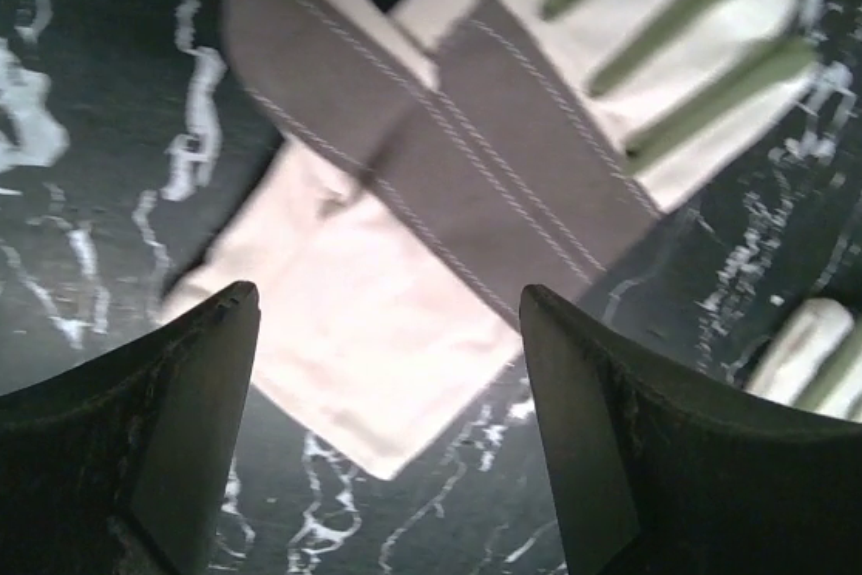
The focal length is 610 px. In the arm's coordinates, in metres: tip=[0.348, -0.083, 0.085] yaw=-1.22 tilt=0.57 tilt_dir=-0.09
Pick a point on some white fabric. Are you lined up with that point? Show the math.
White fabric: at (377, 342)
Where the gripper would land: (341, 210)
Error right in the picture ≈ 0.013 m
Error up in the picture ≈ -0.057 m
Picture right, in the arm's axes = (cos(yaw), sin(yaw)) = (cos(-1.22), sin(-1.22)) = (0.344, -0.939)
Picture up, in the arm's axes = (-sin(yaw), cos(yaw)) = (0.939, 0.344)
Move = error right × picture right + error up × picture up = 0.013 × (0.344, -0.939) + (-0.057) × (0.939, 0.344) = (-0.049, -0.032) m
Target = tip + move = (0.348, -0.083) + (-0.049, -0.032) = (0.299, -0.115) m
Length of the move = √((-0.049)² + (-0.032)²) = 0.059 m
Lined up (within 0.02 m)? 0.059 ≥ 0.02, so no
